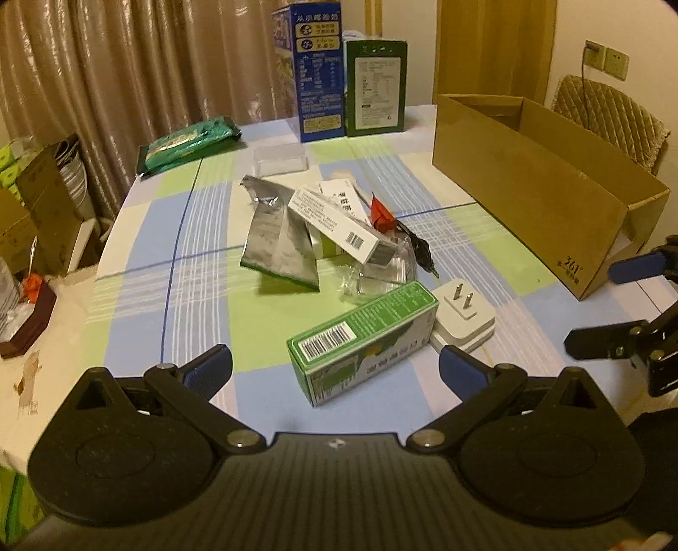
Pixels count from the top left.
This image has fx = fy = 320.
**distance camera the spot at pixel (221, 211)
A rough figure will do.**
43 centimetres.

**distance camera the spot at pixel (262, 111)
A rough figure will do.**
137 centimetres.

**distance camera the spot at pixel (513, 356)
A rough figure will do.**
25 centimetres.

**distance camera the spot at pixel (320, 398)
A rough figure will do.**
23 centimetres.

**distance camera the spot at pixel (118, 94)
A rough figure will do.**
103 centimetres.

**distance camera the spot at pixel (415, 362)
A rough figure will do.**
26 centimetres.

